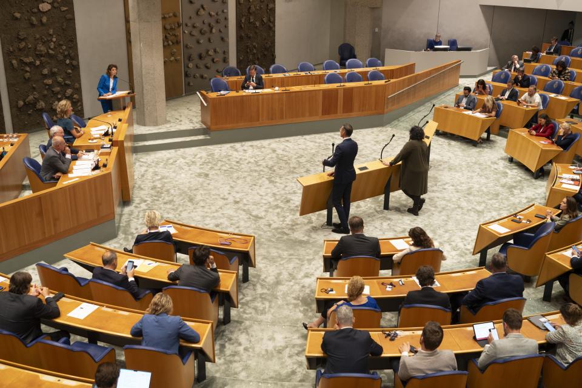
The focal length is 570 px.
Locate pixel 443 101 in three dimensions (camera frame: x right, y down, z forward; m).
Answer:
(4.02, -2.44, 15.02)

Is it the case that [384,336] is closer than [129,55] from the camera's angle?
Yes

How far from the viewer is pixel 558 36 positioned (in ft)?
67.7

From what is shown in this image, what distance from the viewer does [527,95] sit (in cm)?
1216

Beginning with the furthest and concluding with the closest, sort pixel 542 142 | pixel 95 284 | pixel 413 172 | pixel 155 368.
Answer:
pixel 542 142 → pixel 413 172 → pixel 95 284 → pixel 155 368

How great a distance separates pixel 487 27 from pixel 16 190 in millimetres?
16238

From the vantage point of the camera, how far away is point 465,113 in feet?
39.7

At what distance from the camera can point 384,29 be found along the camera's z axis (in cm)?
2081

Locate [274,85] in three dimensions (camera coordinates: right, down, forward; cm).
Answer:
(-39, -262, 1378)

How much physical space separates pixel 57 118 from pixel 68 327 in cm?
541

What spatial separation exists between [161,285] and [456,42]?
16.5 metres

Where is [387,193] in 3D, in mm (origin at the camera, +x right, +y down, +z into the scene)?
(1538, -5, 9125)

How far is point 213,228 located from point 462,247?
3565 mm

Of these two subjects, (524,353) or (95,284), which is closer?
(524,353)

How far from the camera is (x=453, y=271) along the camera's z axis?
6.20 m

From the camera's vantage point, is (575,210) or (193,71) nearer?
(575,210)

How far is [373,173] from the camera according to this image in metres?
8.79

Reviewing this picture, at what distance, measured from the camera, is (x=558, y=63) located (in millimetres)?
13828

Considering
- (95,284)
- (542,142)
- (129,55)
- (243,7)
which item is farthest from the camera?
(243,7)

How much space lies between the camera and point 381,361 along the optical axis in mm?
4773

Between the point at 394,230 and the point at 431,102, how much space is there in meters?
7.50

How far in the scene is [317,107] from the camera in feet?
42.3

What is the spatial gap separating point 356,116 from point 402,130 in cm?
114
